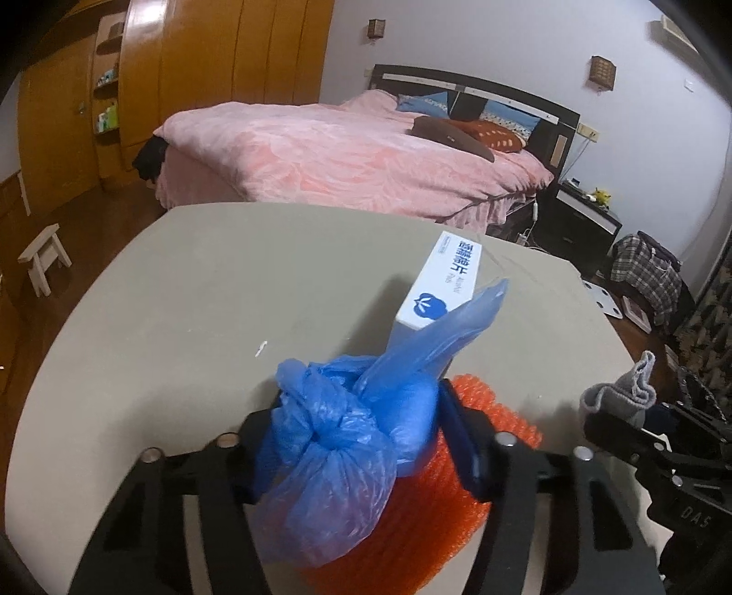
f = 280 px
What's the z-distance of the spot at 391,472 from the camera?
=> Relative to the camera, the spot at 391,472 sits at a depth of 0.081 m.
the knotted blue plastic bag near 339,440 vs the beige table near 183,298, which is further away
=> Ranking the knotted blue plastic bag near 339,440 and the beige table near 183,298 by depth, the farther comes out as the beige table.
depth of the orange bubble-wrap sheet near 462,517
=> From the viewpoint of this photo, the orange bubble-wrap sheet near 462,517 is 0.092 m away.
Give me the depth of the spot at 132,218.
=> Seen from the camera, the spot at 132,218 lies at a depth of 1.284 m.
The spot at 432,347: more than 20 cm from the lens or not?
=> no
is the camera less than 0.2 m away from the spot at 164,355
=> yes
